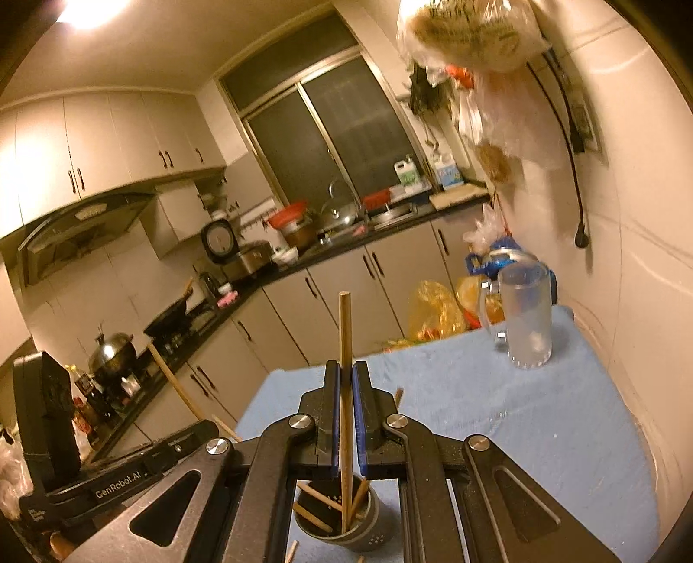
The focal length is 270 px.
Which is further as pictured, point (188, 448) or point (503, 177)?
point (503, 177)

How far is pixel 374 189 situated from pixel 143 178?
5.068ft

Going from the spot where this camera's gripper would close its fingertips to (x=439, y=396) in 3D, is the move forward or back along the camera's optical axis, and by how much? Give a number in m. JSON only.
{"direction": "forward", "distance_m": 0.251}

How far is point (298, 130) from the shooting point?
1683 mm

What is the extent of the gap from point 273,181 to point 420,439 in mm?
2115

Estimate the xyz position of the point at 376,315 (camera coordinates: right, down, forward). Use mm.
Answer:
(206, 94, 1554)

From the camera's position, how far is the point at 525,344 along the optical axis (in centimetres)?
32.2

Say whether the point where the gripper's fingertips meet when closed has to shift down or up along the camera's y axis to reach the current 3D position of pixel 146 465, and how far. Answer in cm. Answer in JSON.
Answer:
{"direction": "down", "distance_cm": 5.1}

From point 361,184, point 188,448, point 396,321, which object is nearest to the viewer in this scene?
point 188,448

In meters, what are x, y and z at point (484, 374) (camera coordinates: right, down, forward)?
(0.227, 0.120, 0.370)

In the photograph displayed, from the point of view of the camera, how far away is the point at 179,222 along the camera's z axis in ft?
4.610

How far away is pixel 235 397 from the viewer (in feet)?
3.931

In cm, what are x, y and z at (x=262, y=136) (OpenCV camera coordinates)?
(-61.9, -128.1, 174.7)

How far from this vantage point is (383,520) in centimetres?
21.4

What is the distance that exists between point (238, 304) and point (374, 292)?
76.9 cm

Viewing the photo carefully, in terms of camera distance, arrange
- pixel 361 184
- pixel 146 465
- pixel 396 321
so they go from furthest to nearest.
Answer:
pixel 361 184, pixel 396 321, pixel 146 465

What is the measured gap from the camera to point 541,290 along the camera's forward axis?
0.912 feet

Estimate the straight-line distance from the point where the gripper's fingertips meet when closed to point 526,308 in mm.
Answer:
299

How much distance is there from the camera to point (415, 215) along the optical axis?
127.7 cm

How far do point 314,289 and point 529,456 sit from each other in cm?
142.5

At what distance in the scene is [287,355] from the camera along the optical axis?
5.544 feet

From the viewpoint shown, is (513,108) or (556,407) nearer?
(556,407)

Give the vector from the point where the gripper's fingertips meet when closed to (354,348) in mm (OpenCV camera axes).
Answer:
(86, 281, 1582)

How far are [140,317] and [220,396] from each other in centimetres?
74.5

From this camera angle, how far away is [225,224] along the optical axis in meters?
1.702

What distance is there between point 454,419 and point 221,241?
1.766 meters
